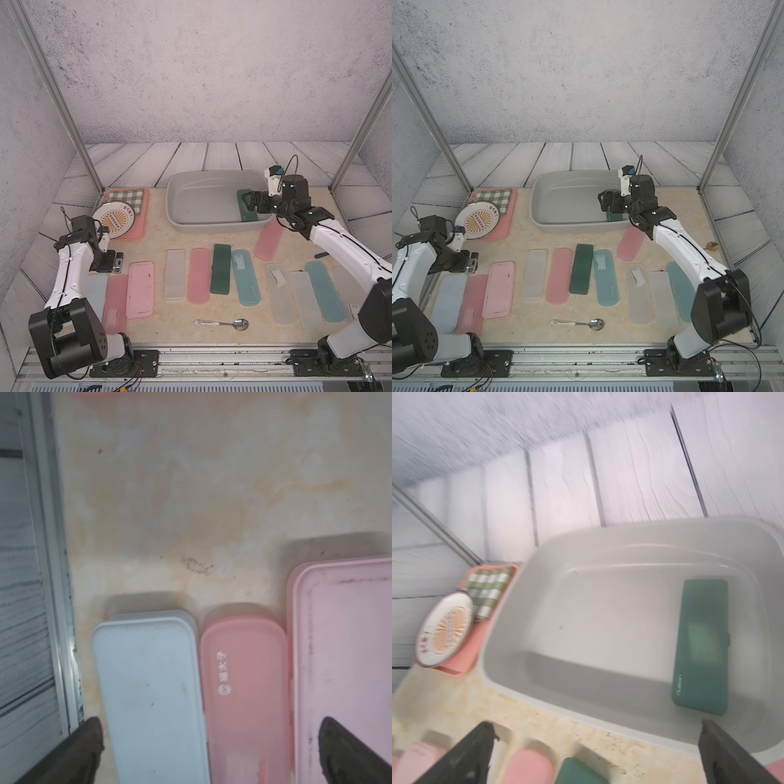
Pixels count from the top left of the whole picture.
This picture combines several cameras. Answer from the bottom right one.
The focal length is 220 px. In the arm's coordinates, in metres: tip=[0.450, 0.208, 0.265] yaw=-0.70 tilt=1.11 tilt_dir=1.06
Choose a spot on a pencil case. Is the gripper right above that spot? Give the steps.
Pencil case: at (700, 647)
Going straight down, the gripper lands at: (656, 746)
Gap right in the image ≈ 0.070 m
Gap up in the image ≈ 0.115 m
Image right, in the arm's axes = (cos(yaw), sin(yaw)) = (cos(-0.70), sin(-0.70)) = (0.765, -0.644)
Image up, in the arm's axes = (-sin(yaw), cos(yaw)) = (0.644, 0.765)
Move = gap right * image right + gap up * image up = 0.070 * (0.765, -0.644) + 0.115 * (0.644, 0.765) = (0.128, 0.043) m
Goal = tip + move = (0.450, 0.208) + (0.128, 0.043) = (0.578, 0.251) m
Length of the move = sqrt(0.128^2 + 0.043^2) = 0.135 m
Lined up (within 0.02 m)? 0.135 >= 0.02, so no
